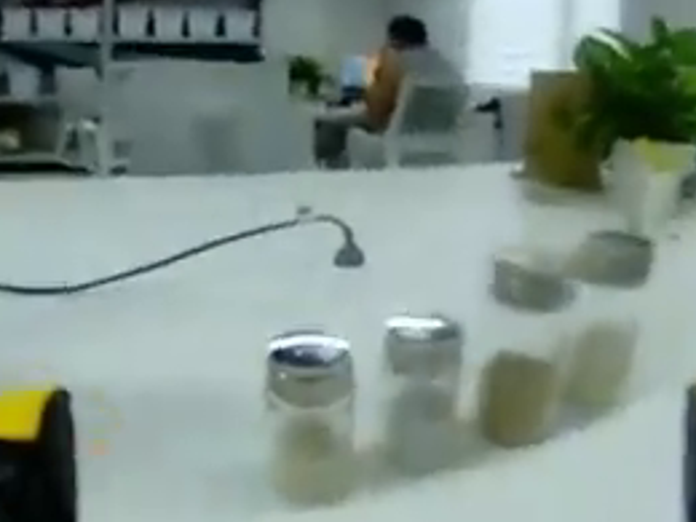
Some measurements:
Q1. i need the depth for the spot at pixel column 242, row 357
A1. 447 millimeters

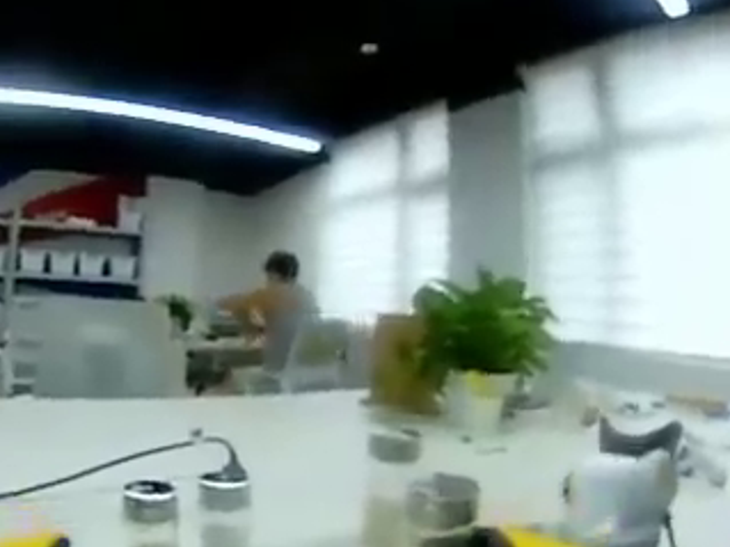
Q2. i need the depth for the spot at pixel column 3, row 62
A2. 2640 millimeters

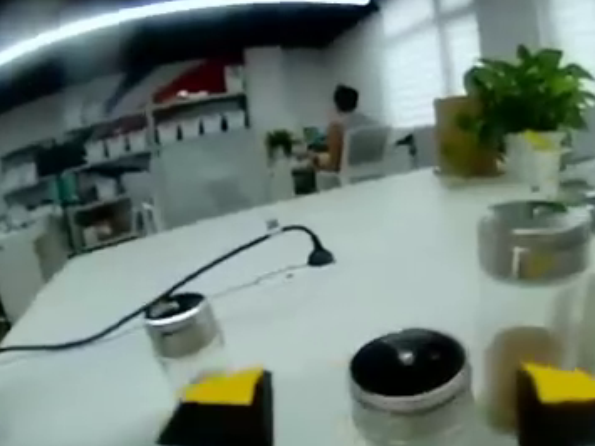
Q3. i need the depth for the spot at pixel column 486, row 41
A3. 2380 millimeters

